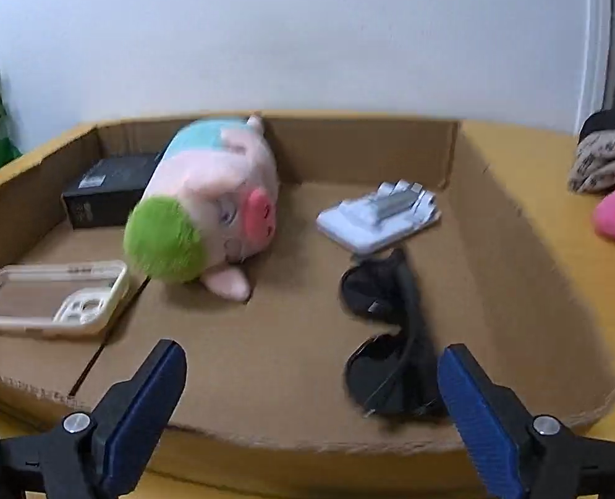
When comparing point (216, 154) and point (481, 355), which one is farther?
point (216, 154)

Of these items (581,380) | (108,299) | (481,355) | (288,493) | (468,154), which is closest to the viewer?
(581,380)

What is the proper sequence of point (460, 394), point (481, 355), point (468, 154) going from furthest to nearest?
point (468, 154) > point (481, 355) > point (460, 394)

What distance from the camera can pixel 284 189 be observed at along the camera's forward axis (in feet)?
1.371

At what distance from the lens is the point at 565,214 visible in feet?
1.249

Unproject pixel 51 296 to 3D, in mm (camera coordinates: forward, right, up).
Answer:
(256, -207, -39)

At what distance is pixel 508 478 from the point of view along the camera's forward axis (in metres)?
0.059

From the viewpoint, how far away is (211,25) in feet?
2.413

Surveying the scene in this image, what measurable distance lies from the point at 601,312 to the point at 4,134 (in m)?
1.467

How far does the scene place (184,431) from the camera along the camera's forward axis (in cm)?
10.9

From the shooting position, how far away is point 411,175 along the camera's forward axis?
409 millimetres

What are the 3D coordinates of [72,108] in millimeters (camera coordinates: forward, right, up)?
(868, -663, 392)

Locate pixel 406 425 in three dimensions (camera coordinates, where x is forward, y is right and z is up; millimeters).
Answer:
(176, 51, -91)

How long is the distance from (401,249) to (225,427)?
0.172m

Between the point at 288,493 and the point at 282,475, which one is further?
the point at 288,493

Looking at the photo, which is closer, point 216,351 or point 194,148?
point 216,351

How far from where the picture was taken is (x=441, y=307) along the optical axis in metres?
0.253

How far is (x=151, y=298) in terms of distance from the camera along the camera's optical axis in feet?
0.865

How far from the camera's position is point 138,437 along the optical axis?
7.5 cm

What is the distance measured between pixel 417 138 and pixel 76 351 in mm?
372

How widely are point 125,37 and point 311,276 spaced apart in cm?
85.2

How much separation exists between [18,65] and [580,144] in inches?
56.41

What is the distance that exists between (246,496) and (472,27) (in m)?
0.888
